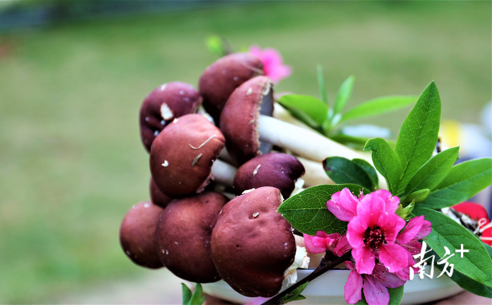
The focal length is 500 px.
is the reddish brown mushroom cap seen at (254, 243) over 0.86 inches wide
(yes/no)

Yes

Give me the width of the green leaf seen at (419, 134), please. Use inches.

0.7 inches

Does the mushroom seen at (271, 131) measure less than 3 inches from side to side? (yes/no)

Yes

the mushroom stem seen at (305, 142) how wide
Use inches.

0.6 inches

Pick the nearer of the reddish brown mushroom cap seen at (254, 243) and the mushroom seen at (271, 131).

The reddish brown mushroom cap

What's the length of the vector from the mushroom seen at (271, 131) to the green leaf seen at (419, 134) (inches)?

3.6 inches

